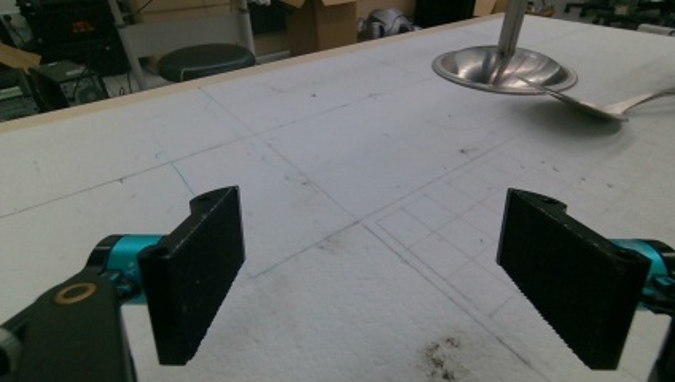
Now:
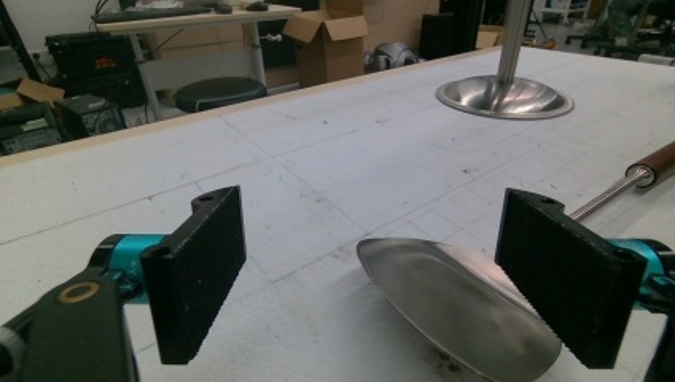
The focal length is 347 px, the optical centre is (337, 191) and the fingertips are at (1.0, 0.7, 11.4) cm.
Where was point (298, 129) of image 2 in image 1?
[284, 103]
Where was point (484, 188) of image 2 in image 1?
[483, 171]
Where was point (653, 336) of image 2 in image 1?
[657, 337]
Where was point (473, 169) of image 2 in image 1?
[471, 149]
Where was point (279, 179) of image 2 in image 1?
[262, 159]
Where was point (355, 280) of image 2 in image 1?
[343, 275]
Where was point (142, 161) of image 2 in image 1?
[114, 138]
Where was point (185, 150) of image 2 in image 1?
[161, 125]
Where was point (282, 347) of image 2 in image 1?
[261, 353]
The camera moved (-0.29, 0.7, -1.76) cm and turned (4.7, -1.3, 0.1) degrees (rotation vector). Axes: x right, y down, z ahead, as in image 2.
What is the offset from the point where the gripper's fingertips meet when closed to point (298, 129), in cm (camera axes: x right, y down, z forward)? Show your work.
Same point in image 1: (284, 103)
Lens distortion: small
Corrected for the turn = (284, 103) rotated by (-4.7, 1.3, -0.1) degrees = (293, 133)
Shift in x = 293 − 298 = -5 px, too small to triangulate
Depth ≈ 34.0 cm
Right of the camera = (x − centre x) × depth ÷ focal length = (298 − 337) × 34.0 ÷ 347 = -3.8 cm
Down from the camera = (y − centre y) × depth ÷ focal length = (129 − 191) × 34.0 ÷ 347 = -6.1 cm
From the fingertips = (right, down, depth) − fingertips = (-3.8, -6.1, 34.0) − (1.0, 0.7, 11.4) = (-4.8, -6.8, 22.6) cm
Is that point where the fingertips would close? no
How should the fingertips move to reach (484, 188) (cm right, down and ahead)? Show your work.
Same point in image 1: (483, 171)
Lens distortion: small
Corrected for the turn = (483, 171) rotated by (-4.7, 1.3, -0.1) degrees = (492, 199)
Shift in y = 199 − 188 = 11 px
Pixels from centre = 199 − 191 = 8 px
Depth = (focal length × move down − pixels from centre × move ahead) ÷ shift = (347 × 0.7 − 8 × (-1.76)) ÷ 11 = (242.9 − (-14.08)) ÷ 11 = 256.98 ÷ 11 = 23.4 cm
Right of the camera = (x − centre x) × depth ÷ focal length = (484 − 337) × 23.4 ÷ 347 = 9.9 cm
Down from the camera = (y − centre y) × depth ÷ focal length = (188 − 191) × 23.4 ÷ 347 = -0.2 cm
From the fingertips = (right, down, depth) − fingertips = (9.9, -0.2, 23.4) − (1.0, 0.7, 11.4) = (8.9, -0.9, 12.0) cm
Is that point where the fingertips would close? no
